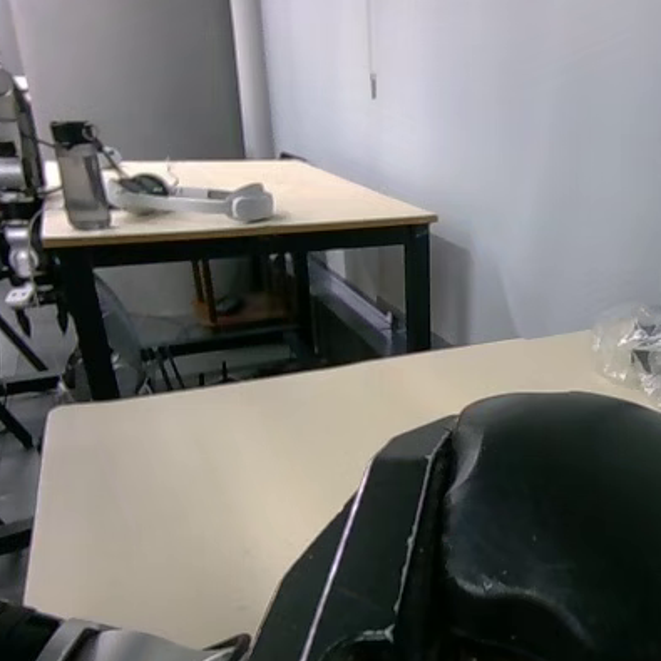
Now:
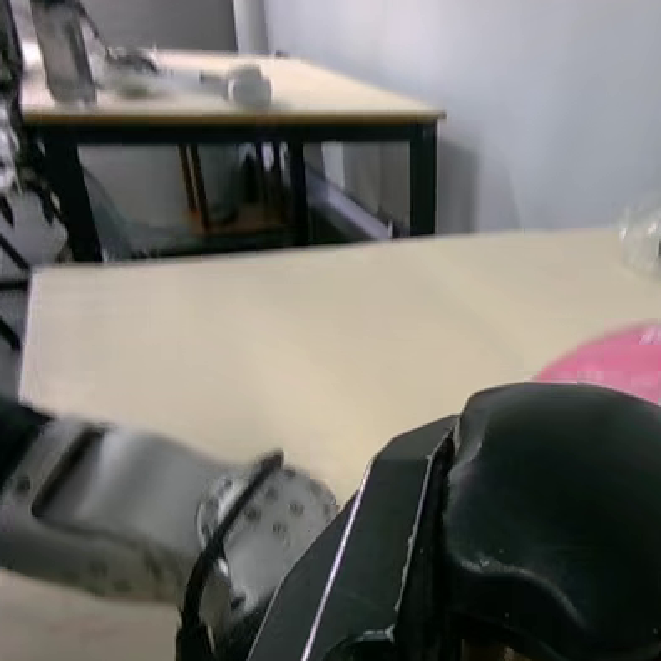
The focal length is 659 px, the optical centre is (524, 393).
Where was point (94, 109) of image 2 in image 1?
[108, 231]
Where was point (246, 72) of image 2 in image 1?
[250, 191]
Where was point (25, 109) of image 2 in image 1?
[45, 235]
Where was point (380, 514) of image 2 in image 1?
on the gripper
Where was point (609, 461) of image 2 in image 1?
on the gripper
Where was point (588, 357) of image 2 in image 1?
hidden
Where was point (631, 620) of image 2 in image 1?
on the gripper
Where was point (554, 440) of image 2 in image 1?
on the gripper
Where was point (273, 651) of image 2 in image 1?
on the gripper
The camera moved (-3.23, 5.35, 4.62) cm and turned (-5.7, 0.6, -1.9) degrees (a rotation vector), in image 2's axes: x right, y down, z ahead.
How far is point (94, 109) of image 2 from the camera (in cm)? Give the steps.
Same point in image 1: (108, 231)
Lens distortion: too large to triangulate
Depth ≈ 124.7 cm
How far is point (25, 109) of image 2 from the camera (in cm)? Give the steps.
Same point in image 1: (45, 235)
Lens distortion: too large to triangulate
Depth ≈ 118.1 cm
